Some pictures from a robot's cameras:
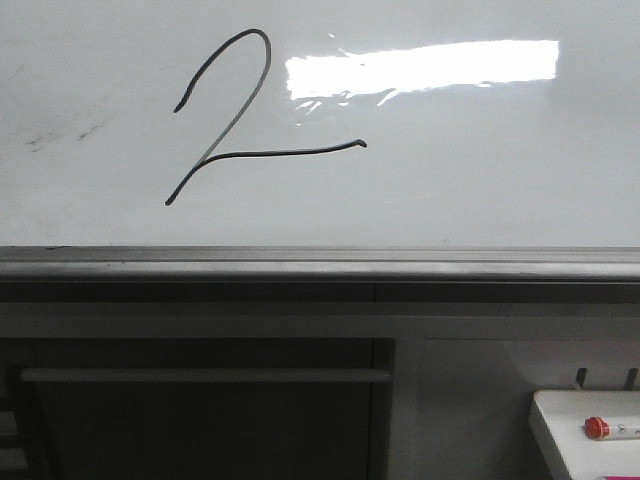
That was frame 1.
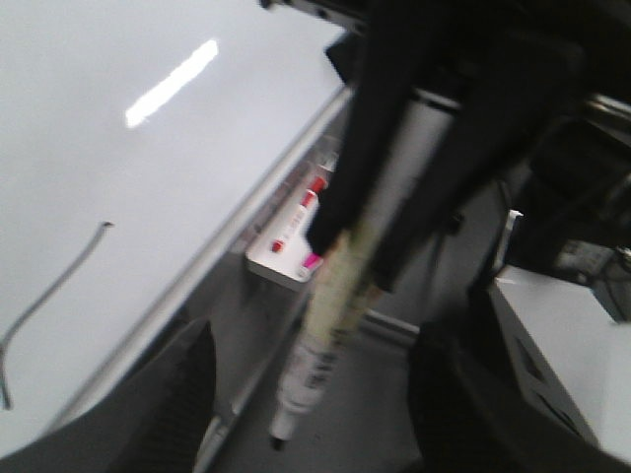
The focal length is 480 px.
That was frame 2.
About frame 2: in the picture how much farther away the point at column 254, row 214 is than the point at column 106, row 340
115mm.
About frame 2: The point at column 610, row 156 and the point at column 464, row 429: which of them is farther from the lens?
The point at column 610, row 156.
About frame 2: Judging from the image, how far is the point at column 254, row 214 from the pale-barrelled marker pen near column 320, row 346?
327mm.
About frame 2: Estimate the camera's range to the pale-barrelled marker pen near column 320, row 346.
143mm.
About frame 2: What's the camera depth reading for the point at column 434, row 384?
96mm.
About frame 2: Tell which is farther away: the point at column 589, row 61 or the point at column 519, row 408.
The point at column 589, row 61.
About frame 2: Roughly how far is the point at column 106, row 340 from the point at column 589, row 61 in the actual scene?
336mm.
